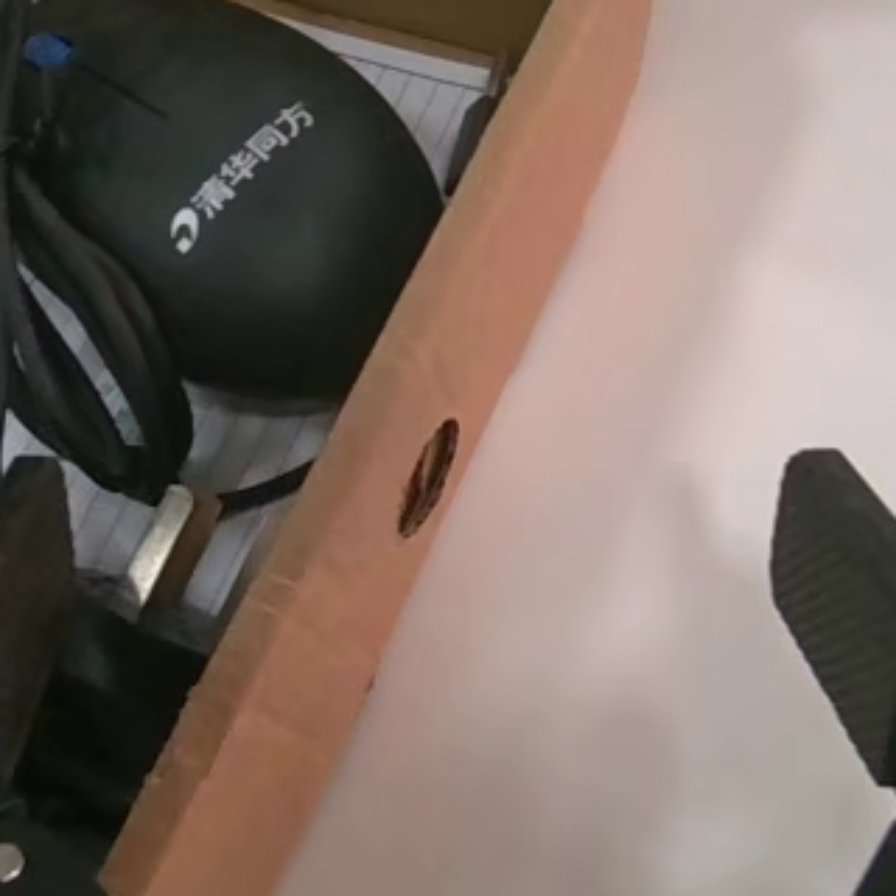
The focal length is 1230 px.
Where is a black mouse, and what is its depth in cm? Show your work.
Pixel: (222, 152)
Edges: (117, 254), (357, 75)
Apparent size = √((357 - 117)² + (254 - 75)²) = 299 px
Physical size ≈ 4.8 cm
Distance = focal length · physical size / apparent size = 1230 · 4.8 / 299 = 19.7 cm
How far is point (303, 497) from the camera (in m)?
0.150
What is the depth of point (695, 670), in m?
0.187
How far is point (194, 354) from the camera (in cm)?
19.0
